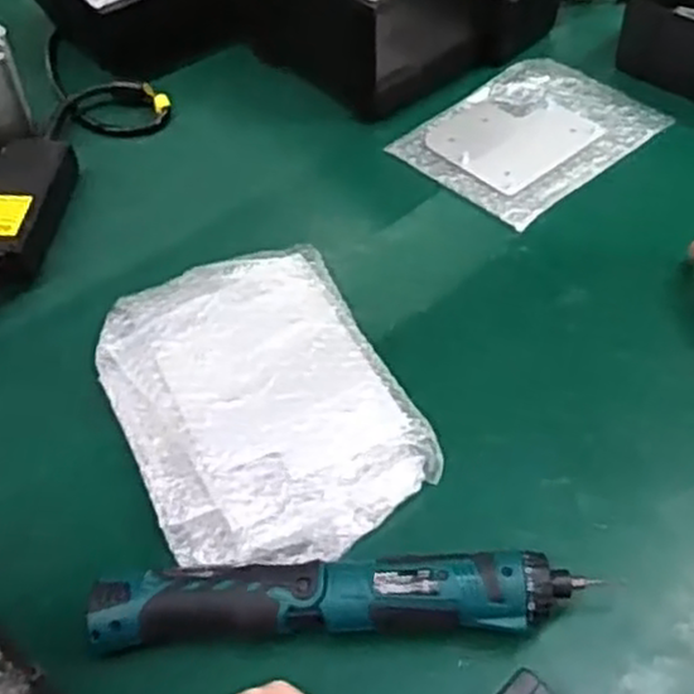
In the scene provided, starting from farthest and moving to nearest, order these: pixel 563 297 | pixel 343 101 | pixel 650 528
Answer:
1. pixel 343 101
2. pixel 563 297
3. pixel 650 528

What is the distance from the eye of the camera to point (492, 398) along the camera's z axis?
0.59 meters

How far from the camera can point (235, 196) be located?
2.482ft

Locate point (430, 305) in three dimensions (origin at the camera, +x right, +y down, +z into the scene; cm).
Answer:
(6.3, -3.1, 64.8)

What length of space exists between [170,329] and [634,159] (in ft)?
1.40

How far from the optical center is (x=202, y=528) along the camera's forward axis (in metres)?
0.51

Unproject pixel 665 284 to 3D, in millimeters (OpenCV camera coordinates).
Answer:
(247, -49, 658)

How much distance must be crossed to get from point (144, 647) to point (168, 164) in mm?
450

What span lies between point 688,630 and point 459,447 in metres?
0.17

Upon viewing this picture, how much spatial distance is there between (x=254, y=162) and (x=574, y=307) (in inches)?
12.53

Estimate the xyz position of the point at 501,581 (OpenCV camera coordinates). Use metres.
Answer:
(0.084, 0.126, 0.460)

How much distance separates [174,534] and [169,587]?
4.5 centimetres

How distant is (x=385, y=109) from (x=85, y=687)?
1.799ft

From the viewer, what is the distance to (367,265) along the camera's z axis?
0.68 meters

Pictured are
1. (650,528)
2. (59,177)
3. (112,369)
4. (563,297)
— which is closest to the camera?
(650,528)

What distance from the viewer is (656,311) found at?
25.35 inches

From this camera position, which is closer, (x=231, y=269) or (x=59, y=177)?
(x=231, y=269)

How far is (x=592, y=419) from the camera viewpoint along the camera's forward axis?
0.58 meters

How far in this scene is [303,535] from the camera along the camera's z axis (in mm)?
506

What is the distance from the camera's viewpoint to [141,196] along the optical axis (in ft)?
2.44

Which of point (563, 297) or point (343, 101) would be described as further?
point (343, 101)

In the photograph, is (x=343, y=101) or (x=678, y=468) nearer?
(x=678, y=468)

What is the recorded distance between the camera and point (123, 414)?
0.57m
